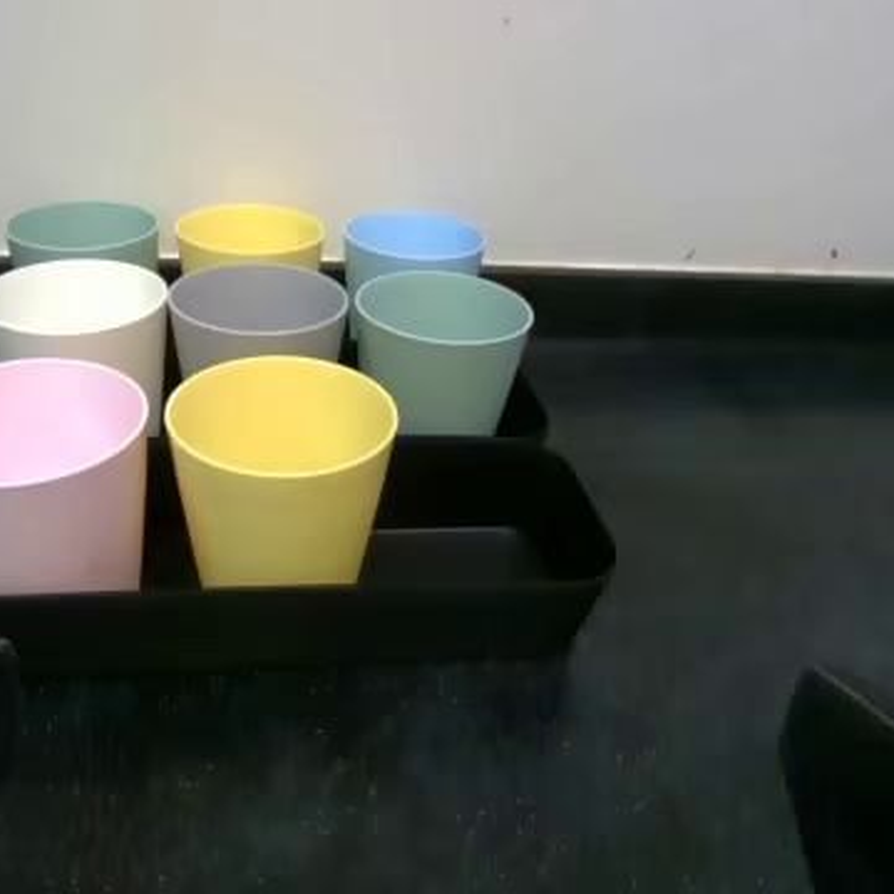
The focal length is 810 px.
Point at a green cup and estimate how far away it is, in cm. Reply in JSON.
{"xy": [418, 314], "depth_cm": 37.0}
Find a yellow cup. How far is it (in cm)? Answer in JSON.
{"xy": [281, 420], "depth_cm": 29.5}
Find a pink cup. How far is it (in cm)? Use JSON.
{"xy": [16, 438], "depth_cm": 27.4}
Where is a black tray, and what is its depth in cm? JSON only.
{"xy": [490, 555], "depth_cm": 34.0}
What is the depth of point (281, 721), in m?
0.264
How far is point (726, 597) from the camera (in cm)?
32.7
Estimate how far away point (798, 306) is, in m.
0.521
